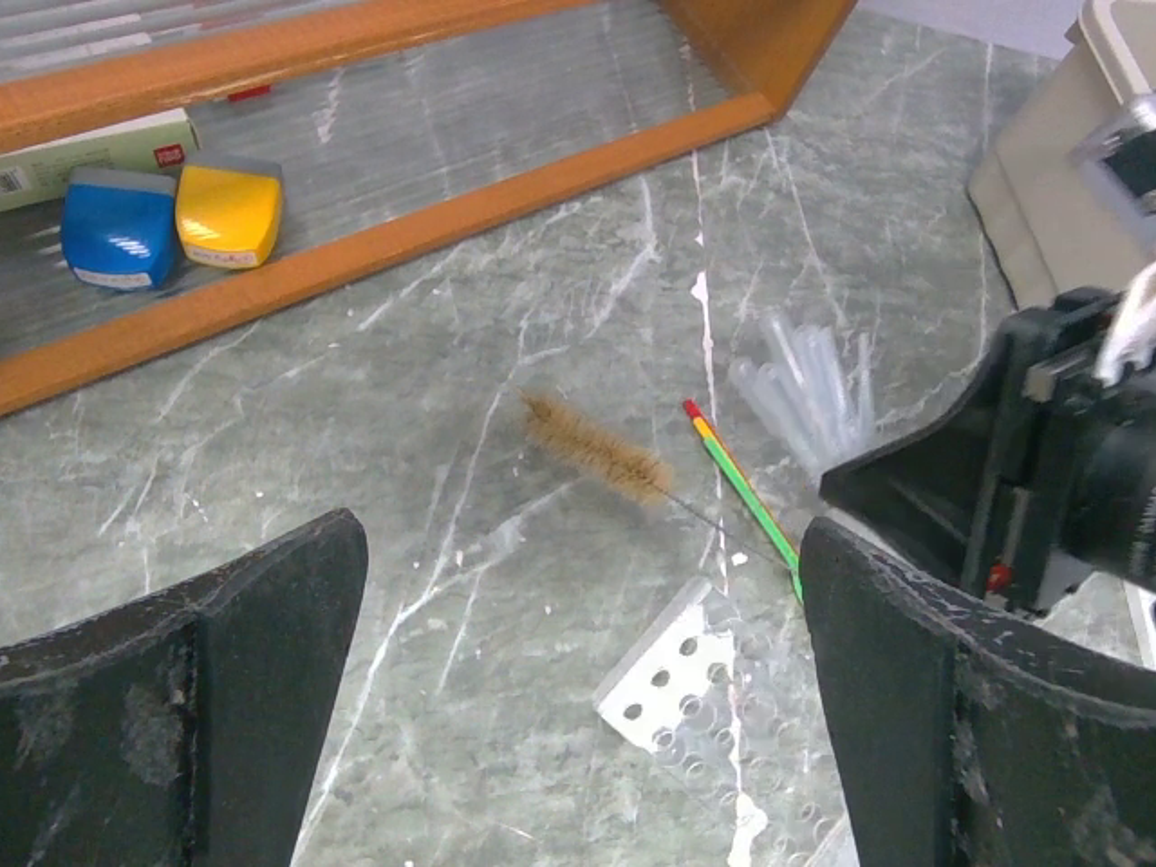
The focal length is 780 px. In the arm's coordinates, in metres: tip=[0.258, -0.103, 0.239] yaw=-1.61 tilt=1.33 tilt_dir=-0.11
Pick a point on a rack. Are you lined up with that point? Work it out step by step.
Rack: at (638, 80)
Spot straight below the gripper: (452, 680)
Error right in the image: about 0.082 m
Error up in the image: about 0.386 m
Image right, in the arm's axes = (cos(yaw), sin(yaw)) = (cos(-1.61), sin(-1.61)) = (-0.039, -0.999)
Image up, in the arm's axes = (-sin(yaw), cos(yaw)) = (0.999, -0.039)
Move = error right * image right + error up * image up = 0.082 * (-0.039, -0.999) + 0.386 * (0.999, -0.039) = (0.382, -0.097) m
Target = tip + move = (0.258, -0.103) + (0.382, -0.097) = (0.640, -0.200) m
Length of the move = sqrt(0.382^2 + (-0.097)^2) = 0.394 m
Lined up (within 0.02 m)? 0.394 >= 0.02, so no
